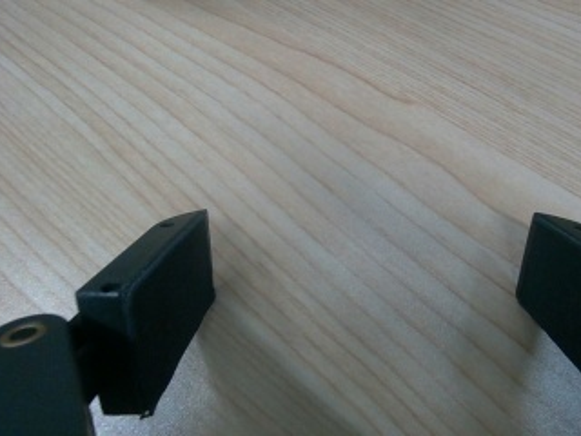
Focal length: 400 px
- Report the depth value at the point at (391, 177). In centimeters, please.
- approx. 11.7 centimeters
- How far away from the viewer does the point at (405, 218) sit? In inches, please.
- approx. 4.3 inches
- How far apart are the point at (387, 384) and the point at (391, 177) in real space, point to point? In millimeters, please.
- approx. 58 millimeters
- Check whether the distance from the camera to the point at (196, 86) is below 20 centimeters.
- yes
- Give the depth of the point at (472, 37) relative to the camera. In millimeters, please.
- approx. 143 millimeters
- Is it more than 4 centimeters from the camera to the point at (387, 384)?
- yes
